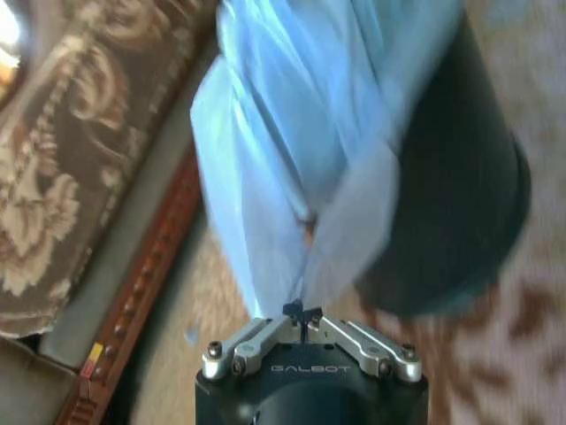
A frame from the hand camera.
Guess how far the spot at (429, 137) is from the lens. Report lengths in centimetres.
~23.0 cm

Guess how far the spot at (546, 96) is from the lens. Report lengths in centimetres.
~31.6 cm

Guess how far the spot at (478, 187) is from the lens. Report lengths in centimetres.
~25.5 cm

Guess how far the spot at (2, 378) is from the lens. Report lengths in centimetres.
~56.4 cm

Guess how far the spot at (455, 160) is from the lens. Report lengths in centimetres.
~24.1 cm

